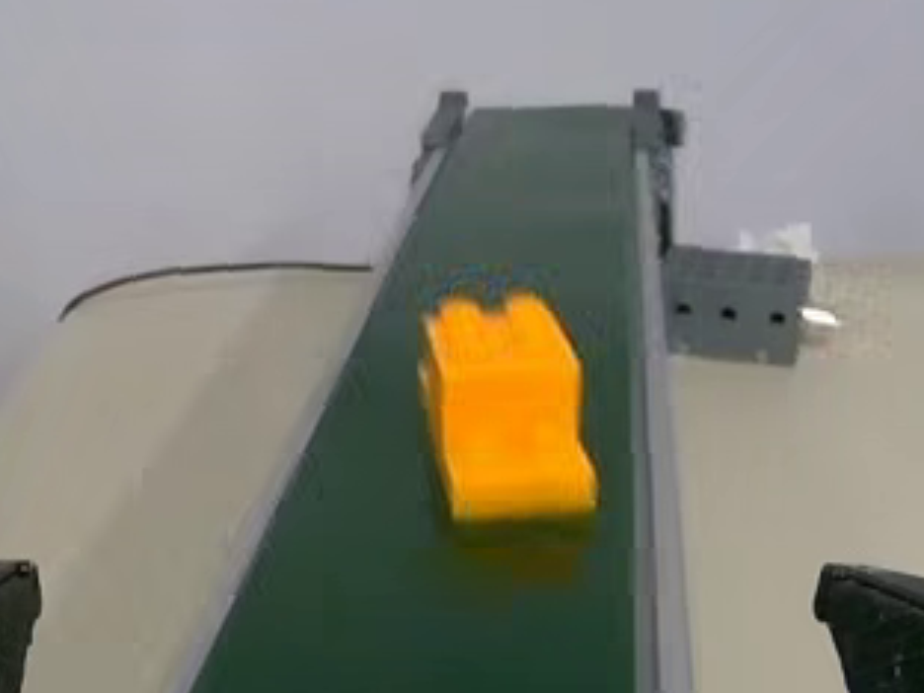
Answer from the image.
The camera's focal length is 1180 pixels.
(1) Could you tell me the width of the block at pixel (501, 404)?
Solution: approx. 3.2 centimeters
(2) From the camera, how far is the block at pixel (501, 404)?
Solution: approx. 24.6 centimeters
